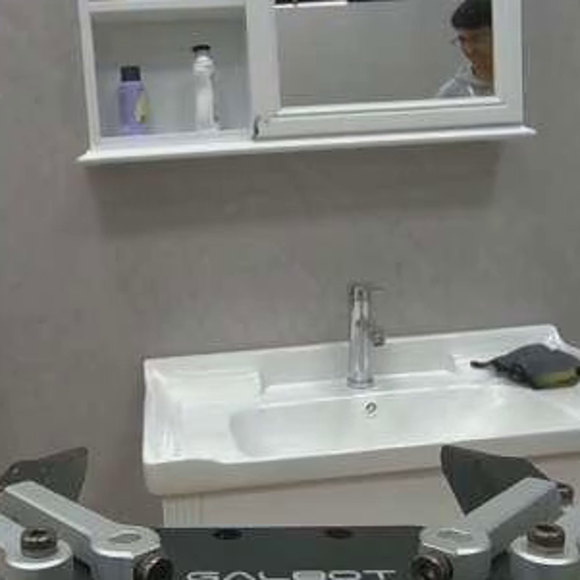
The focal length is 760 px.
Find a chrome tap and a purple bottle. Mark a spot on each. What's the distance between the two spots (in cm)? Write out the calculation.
Chrome tap: at (367, 336), depth ≈ 135.5 cm
Purple bottle: at (135, 108), depth ≈ 127.7 cm
Gap in the image plane ≈ 56.3 cm
Depth gap = 135.5 - 127.7 = 7.8 cm
Total distance = √(gap in the image plane² + depth gap²) = √(56.3² + 7.8²) = 56.8 cm
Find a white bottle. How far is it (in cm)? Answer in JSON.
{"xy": [205, 66], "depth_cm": 126.9}
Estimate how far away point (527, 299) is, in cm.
146.1
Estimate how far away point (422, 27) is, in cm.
129.6
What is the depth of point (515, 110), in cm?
129.7
